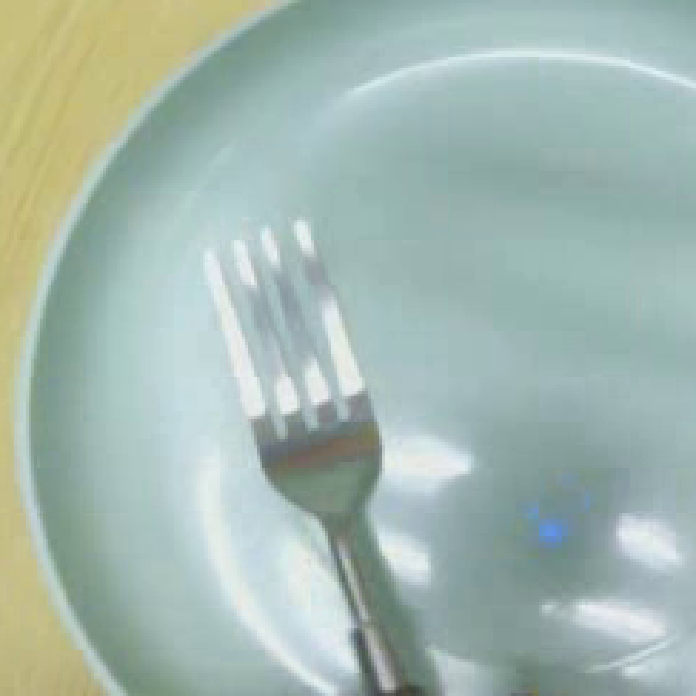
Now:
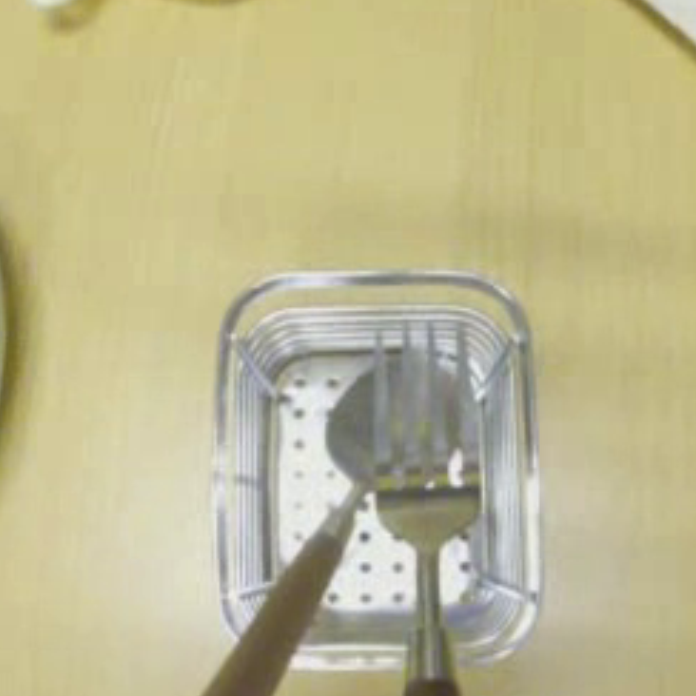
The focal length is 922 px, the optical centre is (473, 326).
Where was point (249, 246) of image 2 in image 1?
out of view
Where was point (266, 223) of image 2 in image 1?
out of view
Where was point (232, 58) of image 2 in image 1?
out of view
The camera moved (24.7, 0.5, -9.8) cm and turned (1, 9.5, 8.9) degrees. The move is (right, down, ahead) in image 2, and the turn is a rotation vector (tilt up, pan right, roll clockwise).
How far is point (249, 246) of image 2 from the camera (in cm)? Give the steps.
Match in image 1: out of view, so can't triangulate
Estimated depth ≈ 31.9 cm
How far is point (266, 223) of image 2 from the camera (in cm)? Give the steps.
Match in image 1: out of view, so can't triangulate
Estimated depth ≈ 32.2 cm
